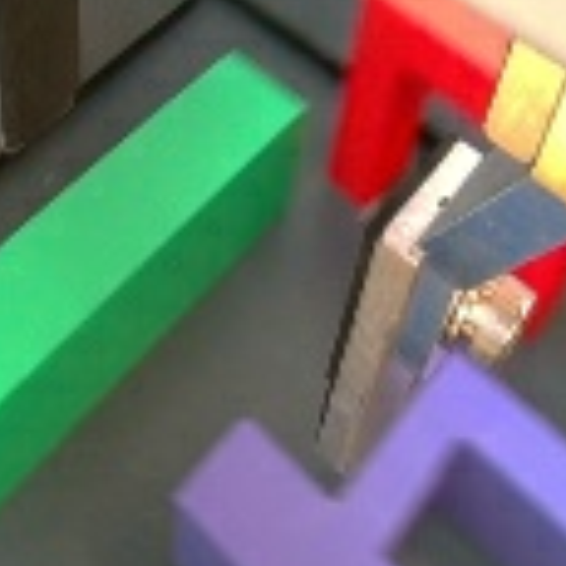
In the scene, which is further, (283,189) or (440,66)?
(283,189)

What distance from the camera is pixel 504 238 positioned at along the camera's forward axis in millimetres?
117

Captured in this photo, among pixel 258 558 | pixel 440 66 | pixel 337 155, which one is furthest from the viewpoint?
pixel 337 155

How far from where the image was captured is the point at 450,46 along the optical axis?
0.277 meters

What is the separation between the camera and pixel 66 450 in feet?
0.817

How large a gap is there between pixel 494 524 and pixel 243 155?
0.125 m

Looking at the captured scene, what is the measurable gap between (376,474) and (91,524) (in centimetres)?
8.9

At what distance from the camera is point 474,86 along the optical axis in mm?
276

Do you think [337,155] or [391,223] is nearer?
[391,223]

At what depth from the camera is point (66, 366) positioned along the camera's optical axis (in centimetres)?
23.5

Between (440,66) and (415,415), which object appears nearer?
(415,415)

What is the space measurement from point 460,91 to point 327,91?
0.099m

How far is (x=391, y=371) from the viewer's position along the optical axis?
138 mm

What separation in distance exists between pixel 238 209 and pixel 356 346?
0.519 feet

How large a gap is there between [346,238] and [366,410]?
181mm

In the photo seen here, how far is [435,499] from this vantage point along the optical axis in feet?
0.854

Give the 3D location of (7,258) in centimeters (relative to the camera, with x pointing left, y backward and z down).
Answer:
(8.9, -24.1, -0.7)

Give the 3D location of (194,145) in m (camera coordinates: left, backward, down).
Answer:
(0.032, -0.283, -0.037)

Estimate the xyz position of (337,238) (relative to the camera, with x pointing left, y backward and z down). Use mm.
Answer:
(-20, -321, -13)

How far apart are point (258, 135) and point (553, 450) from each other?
127mm

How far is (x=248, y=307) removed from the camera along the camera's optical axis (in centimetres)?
29.5

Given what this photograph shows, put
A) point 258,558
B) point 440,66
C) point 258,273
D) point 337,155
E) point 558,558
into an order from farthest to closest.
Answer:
1. point 337,155
2. point 258,273
3. point 440,66
4. point 558,558
5. point 258,558

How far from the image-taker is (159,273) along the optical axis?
262 millimetres
